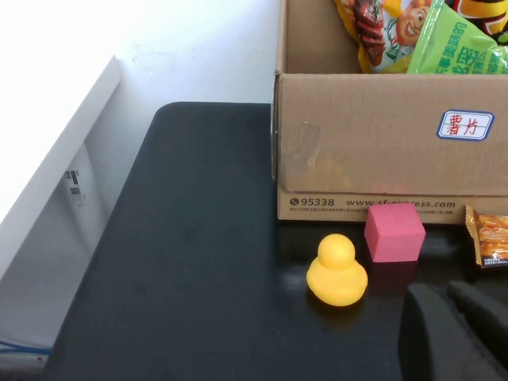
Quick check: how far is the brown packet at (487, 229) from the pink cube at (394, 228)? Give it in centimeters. The pink cube at (394, 228) lies at a distance from the brown packet at (487, 229) of about 8.0 centimeters.
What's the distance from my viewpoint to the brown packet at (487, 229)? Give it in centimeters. The estimated depth of the brown packet at (487, 229) from the camera is 40.0 centimeters.
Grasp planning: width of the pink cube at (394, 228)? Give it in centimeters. A gripper closing on the pink cube at (394, 228) needs an opening of about 5.1 centimeters.
